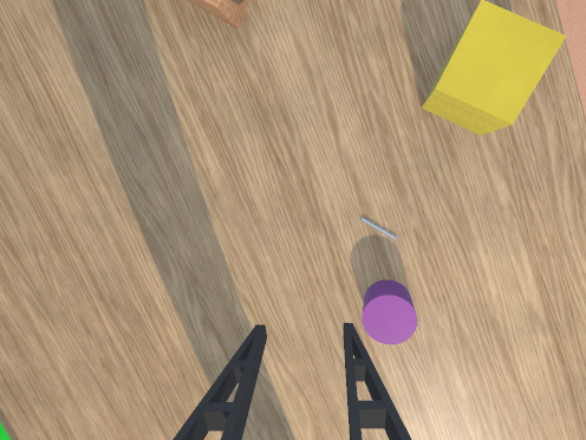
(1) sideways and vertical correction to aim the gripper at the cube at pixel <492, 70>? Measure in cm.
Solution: right by 10.5 cm, then up by 9.9 cm
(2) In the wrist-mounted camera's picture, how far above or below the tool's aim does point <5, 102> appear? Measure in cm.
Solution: up by 8.3 cm
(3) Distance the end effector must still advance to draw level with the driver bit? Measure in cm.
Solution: 13.4 cm
